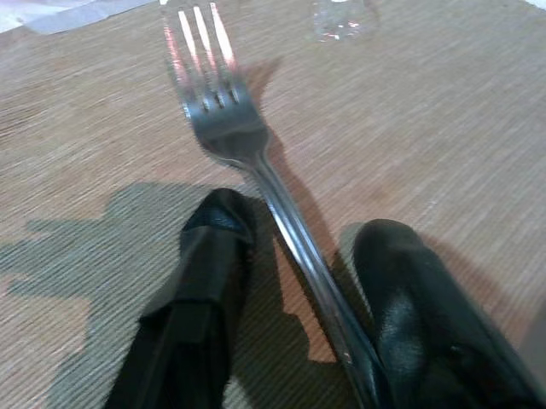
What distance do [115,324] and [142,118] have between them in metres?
0.081

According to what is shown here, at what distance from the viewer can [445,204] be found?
0.405 ft

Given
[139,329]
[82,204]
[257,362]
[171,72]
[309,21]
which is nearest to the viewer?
[139,329]

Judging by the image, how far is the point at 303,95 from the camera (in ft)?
0.494

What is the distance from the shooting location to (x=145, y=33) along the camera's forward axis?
170 millimetres

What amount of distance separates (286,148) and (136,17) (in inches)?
4.50

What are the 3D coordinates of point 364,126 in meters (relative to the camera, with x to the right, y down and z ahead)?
(0.036, -0.031, 0.142)

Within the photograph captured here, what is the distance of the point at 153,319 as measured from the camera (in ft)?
0.223

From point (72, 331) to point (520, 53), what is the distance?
223 millimetres

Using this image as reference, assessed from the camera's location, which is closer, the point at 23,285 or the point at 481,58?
the point at 23,285

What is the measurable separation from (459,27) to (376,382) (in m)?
0.184

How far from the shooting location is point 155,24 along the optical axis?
0.572ft

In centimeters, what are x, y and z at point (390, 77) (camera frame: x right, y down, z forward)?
(5.2, -5.8, 15.9)

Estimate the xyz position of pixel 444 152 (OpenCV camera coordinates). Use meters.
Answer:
(0.066, -0.020, 0.136)

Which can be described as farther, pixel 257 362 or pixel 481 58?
pixel 481 58

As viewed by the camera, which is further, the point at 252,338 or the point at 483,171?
the point at 483,171

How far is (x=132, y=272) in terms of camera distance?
0.346 feet

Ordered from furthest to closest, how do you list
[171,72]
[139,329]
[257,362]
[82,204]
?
[171,72], [82,204], [257,362], [139,329]

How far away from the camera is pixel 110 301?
10.1 centimetres

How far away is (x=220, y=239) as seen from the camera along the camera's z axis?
9.1 cm

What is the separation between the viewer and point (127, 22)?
17.5cm

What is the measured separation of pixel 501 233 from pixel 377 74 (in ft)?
0.284

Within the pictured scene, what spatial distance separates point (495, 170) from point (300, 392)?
108mm
